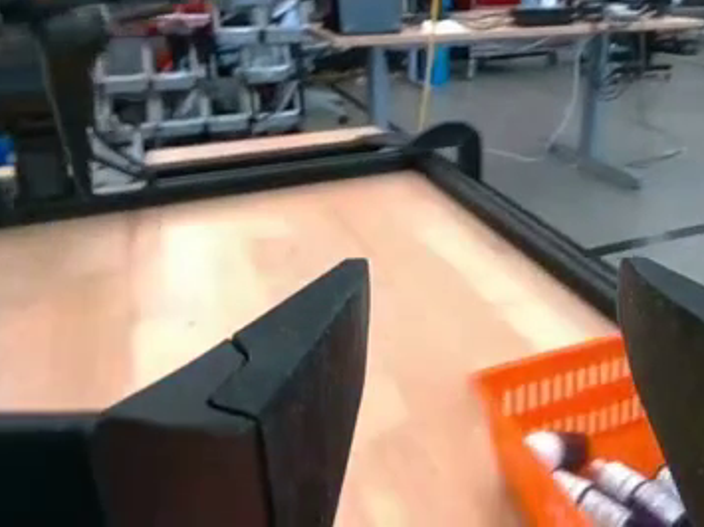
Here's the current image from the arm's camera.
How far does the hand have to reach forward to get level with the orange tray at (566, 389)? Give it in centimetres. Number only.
16.1
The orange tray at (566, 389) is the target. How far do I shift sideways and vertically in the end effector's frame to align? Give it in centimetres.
5.6 right, then 15.3 down
